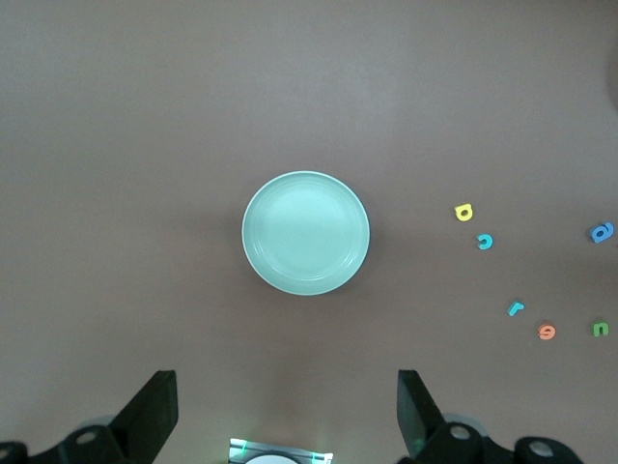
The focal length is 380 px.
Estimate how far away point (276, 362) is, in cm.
66.4
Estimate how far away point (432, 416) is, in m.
0.11
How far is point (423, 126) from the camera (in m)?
0.56
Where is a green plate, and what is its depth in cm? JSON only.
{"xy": [306, 232], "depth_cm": 60.2}
